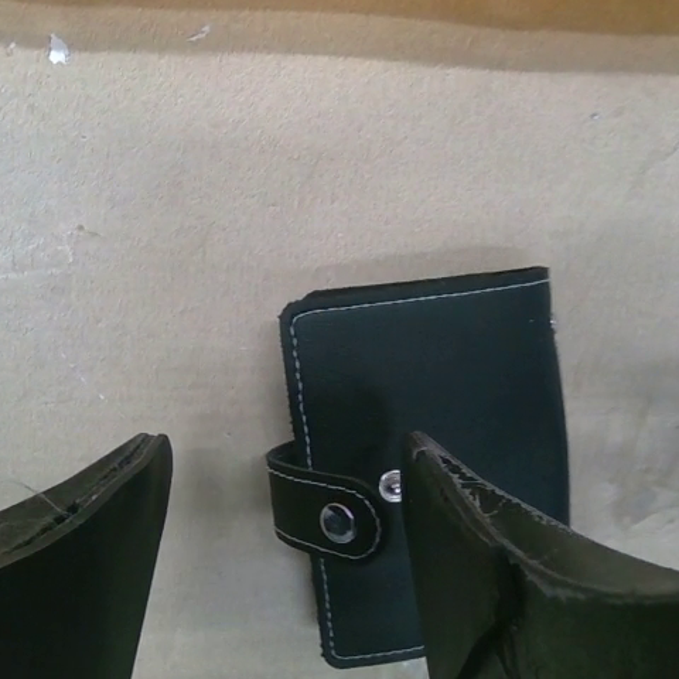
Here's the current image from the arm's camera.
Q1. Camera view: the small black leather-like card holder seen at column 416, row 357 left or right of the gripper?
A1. It's right for the small black leather-like card holder seen at column 416, row 357.

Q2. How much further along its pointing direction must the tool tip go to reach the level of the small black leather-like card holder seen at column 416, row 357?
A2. 2.7 centimeters forward.

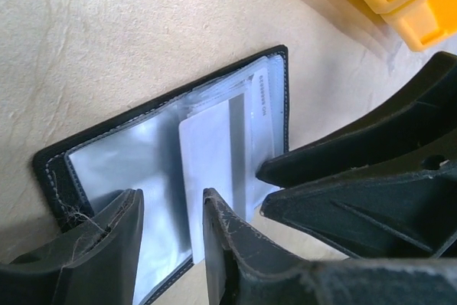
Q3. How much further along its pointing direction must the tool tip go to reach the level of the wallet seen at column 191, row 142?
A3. 2.9 centimeters forward.

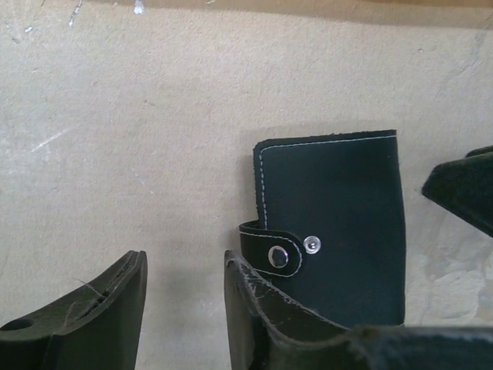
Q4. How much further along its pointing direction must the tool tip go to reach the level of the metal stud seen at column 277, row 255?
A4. 1.1 centimeters forward.

